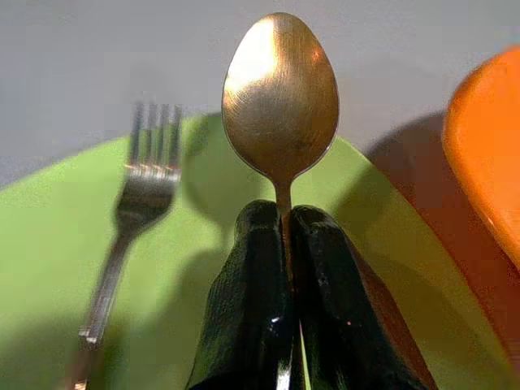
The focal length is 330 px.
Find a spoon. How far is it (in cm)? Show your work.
Position in the image: (280, 109)
Opposite edges: (227, 134), (319, 159)
Span in the image = √((319 − 227)² + (159 − 134)²) = 95 px
Actual span ≈ 3.3 cm
Depth = focal length × actual span ÷ span in the image = 330 × 3.3 ÷ 95 = 11.5 cm
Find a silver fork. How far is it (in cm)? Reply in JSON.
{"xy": [152, 168], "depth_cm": 13.3}
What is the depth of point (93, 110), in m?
0.158
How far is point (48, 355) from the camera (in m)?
0.099
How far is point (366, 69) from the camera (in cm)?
18.3
